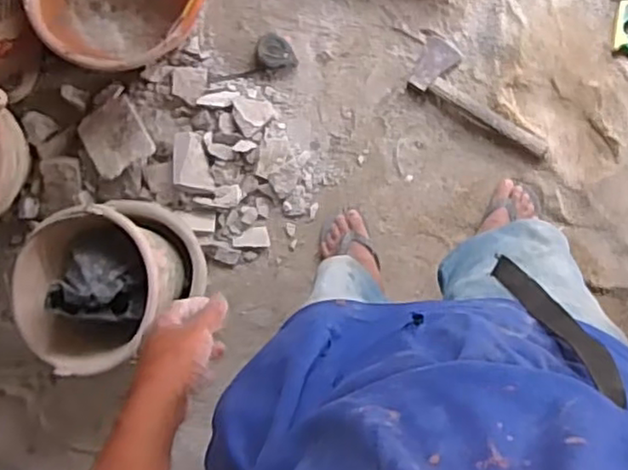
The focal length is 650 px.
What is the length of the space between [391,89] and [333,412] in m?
0.973

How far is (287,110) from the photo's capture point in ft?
4.159

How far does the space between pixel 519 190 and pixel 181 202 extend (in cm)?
64.6

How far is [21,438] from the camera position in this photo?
1368mm

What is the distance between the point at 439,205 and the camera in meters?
1.285

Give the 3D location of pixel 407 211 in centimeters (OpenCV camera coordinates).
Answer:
(19.3, -5.3, 129.4)

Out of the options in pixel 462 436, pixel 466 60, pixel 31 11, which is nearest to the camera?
pixel 462 436

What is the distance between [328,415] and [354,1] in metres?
1.031

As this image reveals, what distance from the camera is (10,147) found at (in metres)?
1.117

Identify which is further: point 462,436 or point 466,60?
point 466,60

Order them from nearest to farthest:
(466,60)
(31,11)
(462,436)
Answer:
(462,436) → (31,11) → (466,60)

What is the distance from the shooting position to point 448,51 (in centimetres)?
123.5

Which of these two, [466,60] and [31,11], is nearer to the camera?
[31,11]

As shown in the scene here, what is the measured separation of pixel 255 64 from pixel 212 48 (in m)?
0.091

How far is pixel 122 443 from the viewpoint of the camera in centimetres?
53.0

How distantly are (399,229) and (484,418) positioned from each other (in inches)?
38.09

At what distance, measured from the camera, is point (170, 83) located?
1.250 metres

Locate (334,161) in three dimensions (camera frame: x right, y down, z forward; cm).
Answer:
(4.7, -15.1, 128.5)

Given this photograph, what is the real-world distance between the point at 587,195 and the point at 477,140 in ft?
0.788

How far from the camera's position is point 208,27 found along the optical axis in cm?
125.2

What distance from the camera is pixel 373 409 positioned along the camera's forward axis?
14.40 inches

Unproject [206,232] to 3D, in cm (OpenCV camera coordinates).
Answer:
(-19.6, -1.5, 129.0)
